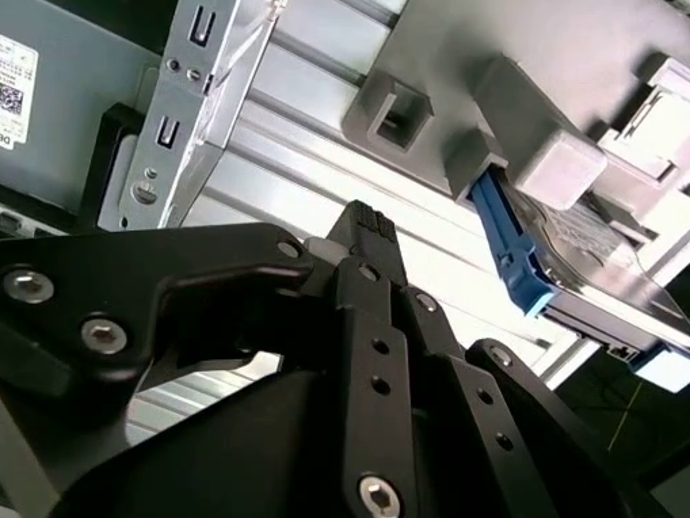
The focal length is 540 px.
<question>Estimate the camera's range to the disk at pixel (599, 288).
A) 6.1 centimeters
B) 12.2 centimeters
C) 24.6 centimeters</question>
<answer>C</answer>
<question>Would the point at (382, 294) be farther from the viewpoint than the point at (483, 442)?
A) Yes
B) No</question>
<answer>A</answer>
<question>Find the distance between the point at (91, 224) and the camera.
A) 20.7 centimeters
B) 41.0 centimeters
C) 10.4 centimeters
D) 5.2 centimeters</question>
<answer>A</answer>
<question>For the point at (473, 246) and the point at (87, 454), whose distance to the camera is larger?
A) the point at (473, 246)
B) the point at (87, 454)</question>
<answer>A</answer>
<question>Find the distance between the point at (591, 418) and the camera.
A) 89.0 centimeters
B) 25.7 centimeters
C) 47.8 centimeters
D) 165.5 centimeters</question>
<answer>D</answer>
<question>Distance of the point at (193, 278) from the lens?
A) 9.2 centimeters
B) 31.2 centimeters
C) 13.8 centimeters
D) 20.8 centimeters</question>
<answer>A</answer>
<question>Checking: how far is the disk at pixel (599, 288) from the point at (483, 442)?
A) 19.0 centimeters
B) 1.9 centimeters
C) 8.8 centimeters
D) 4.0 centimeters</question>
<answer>A</answer>
